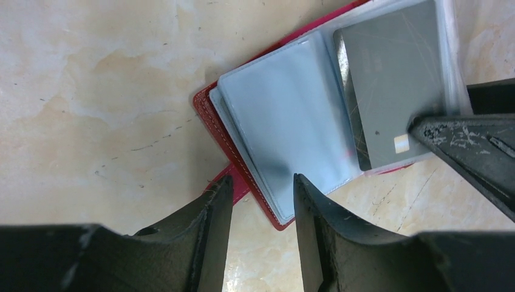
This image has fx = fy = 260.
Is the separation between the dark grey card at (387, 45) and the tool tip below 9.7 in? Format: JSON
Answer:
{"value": true}
